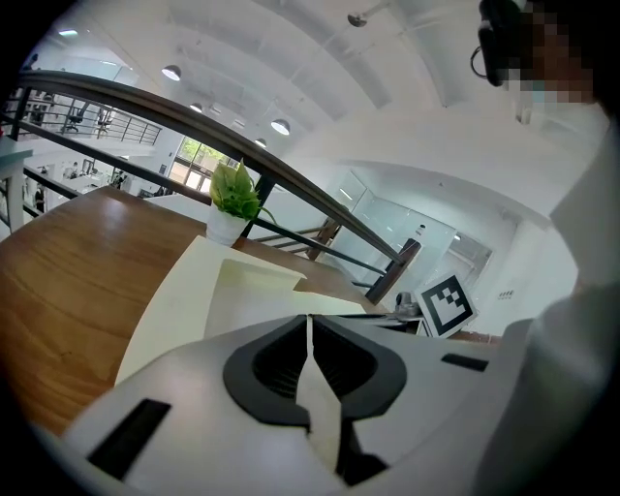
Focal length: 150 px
Question: Along the viewing direction, how far away is the spot at x=333, y=114?
[A] 309 cm
[B] 669 cm
Answer: A

Question: How far back from the lens is the spot at x=368, y=158?
[A] 132 cm
[B] 77 cm
[C] 225 cm
Answer: C

Question: how far away is the spot at x=392, y=192 from the camera in this shot
[A] 346 cm
[B] 83 cm
[C] 708 cm
[D] 170 cm
Answer: A

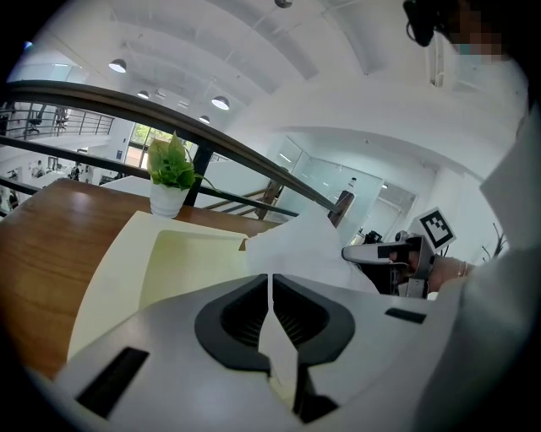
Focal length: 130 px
Question: Along the viewing direction, how far away is the spot at x=150, y=232?
[A] 15 cm
[B] 8 cm
[C] 31 cm
[D] 63 cm
Answer: A

Question: How far back from the lens is the spot at x=368, y=133?
[A] 429 cm
[B] 239 cm
[C] 133 cm
Answer: C

Question: how far away is the spot at x=230, y=111 from the camera in this shot
[A] 403 cm
[B] 207 cm
Answer: A

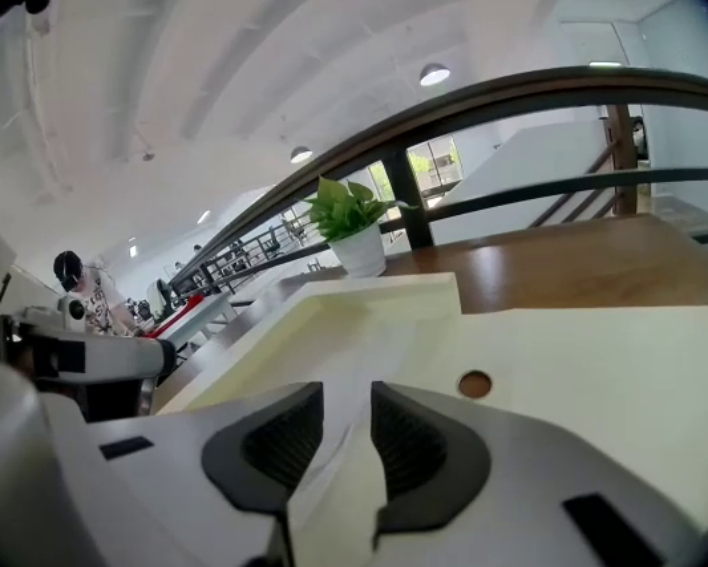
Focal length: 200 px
Question: Along the viewing direction, how far away is the spot at x=290, y=361?
[A] 35 cm
[B] 11 cm
[C] 24 cm
[D] 16 cm
Answer: C

Question: How far back from the lens is the spot at x=243, y=121?
[A] 321 cm
[B] 1214 cm
[C] 165 cm
[D] 625 cm
Answer: A

Question: how far away is the spot at x=381, y=256 from the camera in this shot
[A] 81 cm
[B] 38 cm
Answer: B

